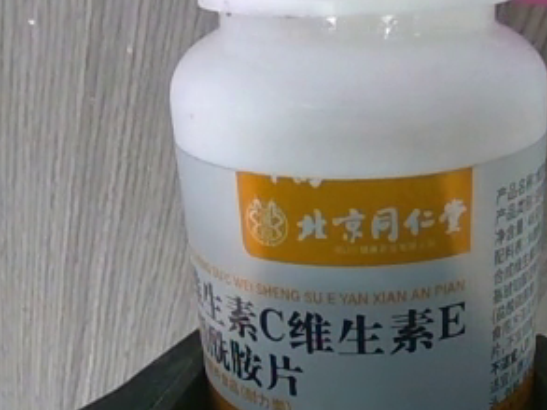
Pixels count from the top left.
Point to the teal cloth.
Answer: I don't see a teal cloth.
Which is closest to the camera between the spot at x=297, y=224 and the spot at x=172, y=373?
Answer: It's the spot at x=297, y=224.
